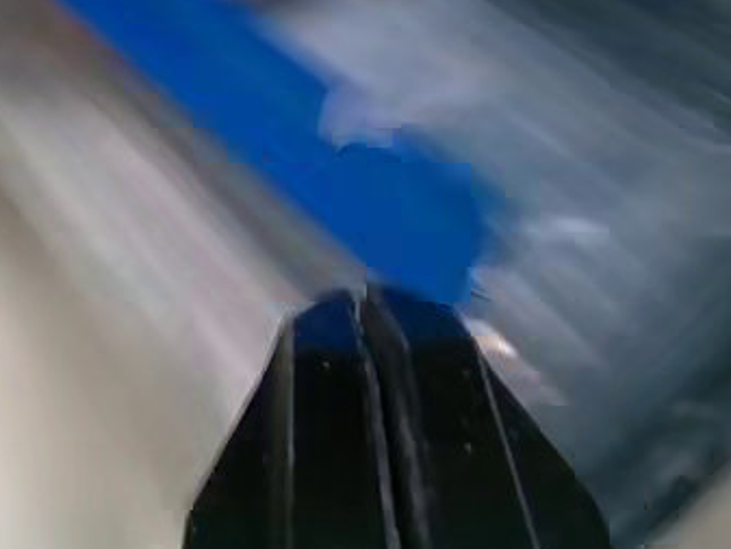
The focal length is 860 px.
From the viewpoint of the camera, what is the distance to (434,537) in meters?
0.060

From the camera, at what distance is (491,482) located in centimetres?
6.5

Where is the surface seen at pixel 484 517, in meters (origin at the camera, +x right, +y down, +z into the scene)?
(0.008, 0.017, 0.062)

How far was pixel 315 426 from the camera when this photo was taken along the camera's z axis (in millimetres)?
68

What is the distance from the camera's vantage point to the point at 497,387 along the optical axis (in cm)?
7.6

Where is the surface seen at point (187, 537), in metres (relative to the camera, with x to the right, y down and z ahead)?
(-0.013, 0.019, 0.063)

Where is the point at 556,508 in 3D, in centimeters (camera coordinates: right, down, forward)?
(1.4, 1.8, 6.5)

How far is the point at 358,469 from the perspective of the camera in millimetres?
65

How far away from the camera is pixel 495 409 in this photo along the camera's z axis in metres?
0.072

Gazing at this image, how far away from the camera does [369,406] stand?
7.0 cm

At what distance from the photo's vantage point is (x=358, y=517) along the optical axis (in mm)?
61

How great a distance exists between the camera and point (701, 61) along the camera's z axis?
0.212m
